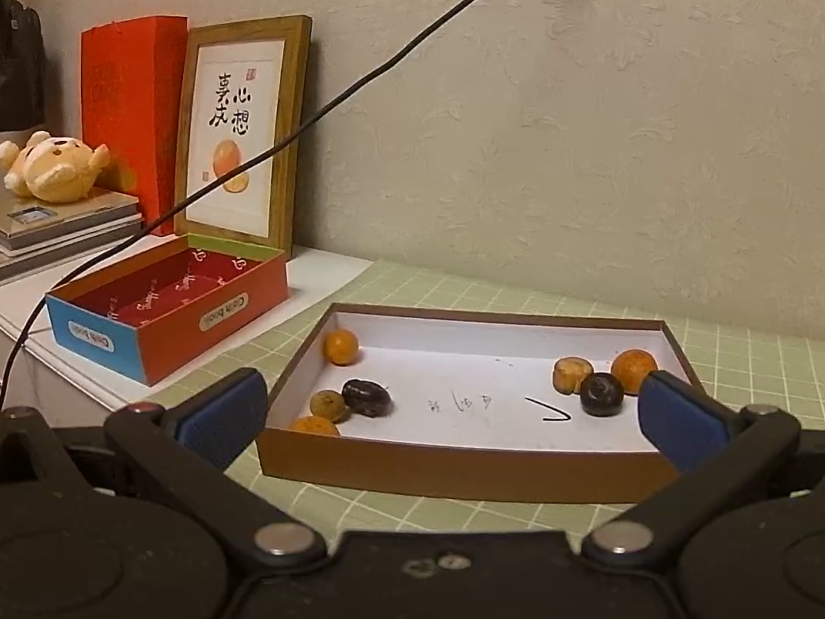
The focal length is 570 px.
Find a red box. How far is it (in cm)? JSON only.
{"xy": [181, 280], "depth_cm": 69.5}
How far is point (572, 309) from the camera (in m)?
0.655
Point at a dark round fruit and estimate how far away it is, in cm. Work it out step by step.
Pixel: (369, 398)
Opposite edges: (342, 392), (391, 404)
Size in pixels = √((391 − 342)² + (404 − 392)²) = 50 px
Real size ≈ 4.1 cm
Depth = focal length × real size / size in pixels = 570 × 4.1 / 50 = 46.7 cm
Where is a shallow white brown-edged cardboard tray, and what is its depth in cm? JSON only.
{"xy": [479, 423], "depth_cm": 45.0}
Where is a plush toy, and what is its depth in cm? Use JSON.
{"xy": [56, 169], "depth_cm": 76.8}
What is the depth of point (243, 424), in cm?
12.0
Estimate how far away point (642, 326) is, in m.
0.539
